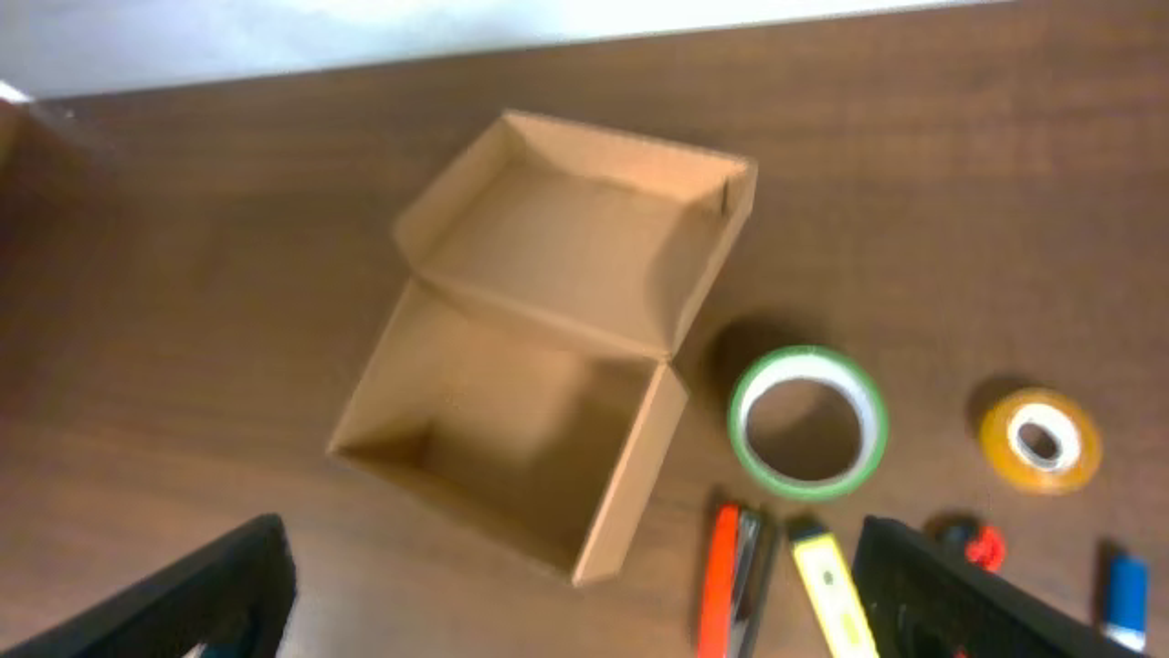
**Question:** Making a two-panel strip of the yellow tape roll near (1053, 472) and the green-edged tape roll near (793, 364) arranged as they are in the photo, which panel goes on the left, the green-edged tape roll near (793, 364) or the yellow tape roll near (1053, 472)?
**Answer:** the green-edged tape roll

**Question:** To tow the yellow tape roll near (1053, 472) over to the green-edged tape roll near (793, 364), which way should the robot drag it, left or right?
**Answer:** left

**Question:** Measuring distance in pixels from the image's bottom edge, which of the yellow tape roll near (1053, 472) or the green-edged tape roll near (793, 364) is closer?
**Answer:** the yellow tape roll

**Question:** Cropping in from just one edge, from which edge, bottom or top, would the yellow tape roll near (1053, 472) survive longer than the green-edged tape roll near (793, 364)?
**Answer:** top

